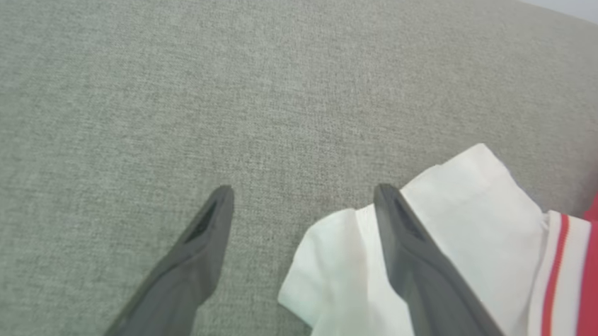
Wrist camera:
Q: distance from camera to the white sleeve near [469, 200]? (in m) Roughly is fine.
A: 0.14
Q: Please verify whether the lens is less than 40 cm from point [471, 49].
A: yep
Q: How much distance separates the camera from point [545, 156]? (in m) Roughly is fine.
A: 0.19
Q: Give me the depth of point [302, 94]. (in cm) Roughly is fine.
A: 17
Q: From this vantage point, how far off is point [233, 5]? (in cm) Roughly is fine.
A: 19
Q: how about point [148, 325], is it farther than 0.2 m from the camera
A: nope
